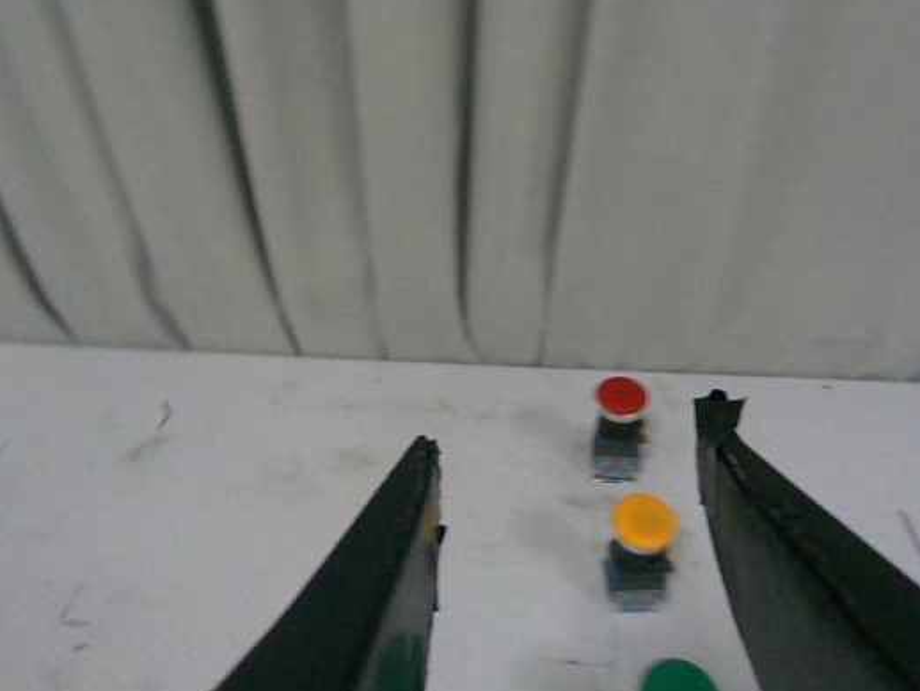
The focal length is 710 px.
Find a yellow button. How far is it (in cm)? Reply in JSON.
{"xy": [642, 549], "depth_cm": 40.3}
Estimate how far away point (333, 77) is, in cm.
46.4
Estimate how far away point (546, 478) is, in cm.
53.1
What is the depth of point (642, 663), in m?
0.41
